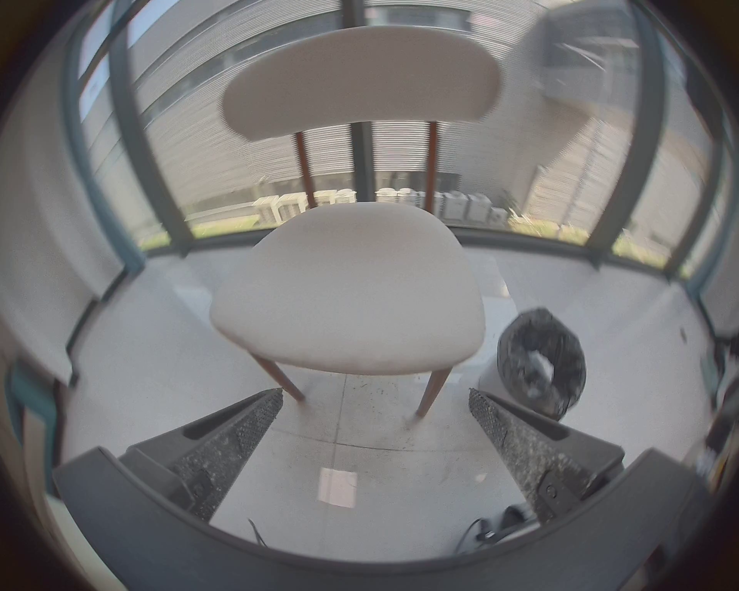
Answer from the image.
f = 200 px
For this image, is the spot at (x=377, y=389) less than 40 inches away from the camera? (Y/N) Y
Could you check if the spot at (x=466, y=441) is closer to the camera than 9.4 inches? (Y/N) N
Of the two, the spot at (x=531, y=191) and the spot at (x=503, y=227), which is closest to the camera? spot at (x=531, y=191)
